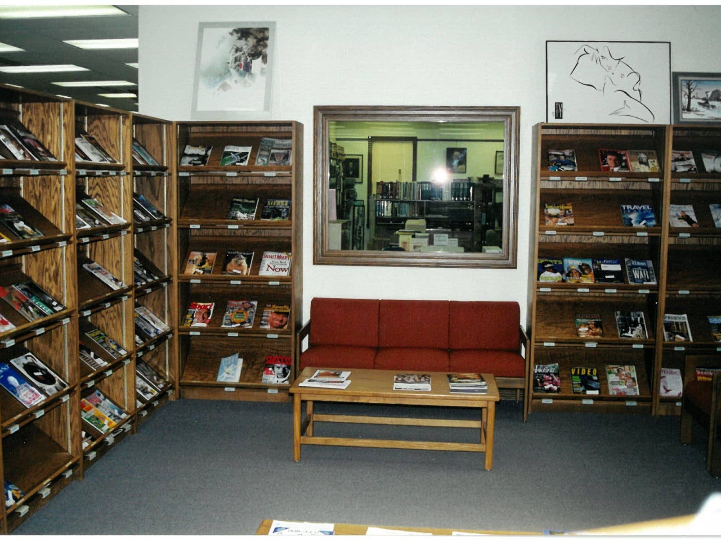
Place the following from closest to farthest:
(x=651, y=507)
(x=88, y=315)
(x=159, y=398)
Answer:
(x=651, y=507)
(x=88, y=315)
(x=159, y=398)

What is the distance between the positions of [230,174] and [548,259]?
2.77m

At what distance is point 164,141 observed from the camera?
5505 mm

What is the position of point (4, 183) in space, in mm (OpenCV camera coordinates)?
(-2121, -516, 3973)

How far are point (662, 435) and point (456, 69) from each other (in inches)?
132

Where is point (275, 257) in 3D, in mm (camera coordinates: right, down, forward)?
(-743, -115, 5784)

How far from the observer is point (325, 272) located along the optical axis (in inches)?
236

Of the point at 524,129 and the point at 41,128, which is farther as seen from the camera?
the point at 524,129

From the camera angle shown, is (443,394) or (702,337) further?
(702,337)

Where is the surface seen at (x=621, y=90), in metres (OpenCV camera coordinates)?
(2.18, -1.50, 5.54)

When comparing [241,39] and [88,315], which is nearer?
[88,315]

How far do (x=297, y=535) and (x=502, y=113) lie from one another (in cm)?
414

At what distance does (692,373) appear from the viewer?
4.83m

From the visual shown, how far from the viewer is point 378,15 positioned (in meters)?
5.65

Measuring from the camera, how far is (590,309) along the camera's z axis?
5732 millimetres

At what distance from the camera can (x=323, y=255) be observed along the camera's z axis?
19.5 feet

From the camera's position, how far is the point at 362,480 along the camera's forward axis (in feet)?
13.6

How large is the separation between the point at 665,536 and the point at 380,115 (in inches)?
152

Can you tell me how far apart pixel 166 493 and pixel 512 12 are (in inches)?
178

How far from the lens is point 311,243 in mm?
5954

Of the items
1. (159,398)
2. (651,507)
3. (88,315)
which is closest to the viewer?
(651,507)

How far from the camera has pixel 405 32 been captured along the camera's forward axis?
5.66 m

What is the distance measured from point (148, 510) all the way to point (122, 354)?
1.32 m
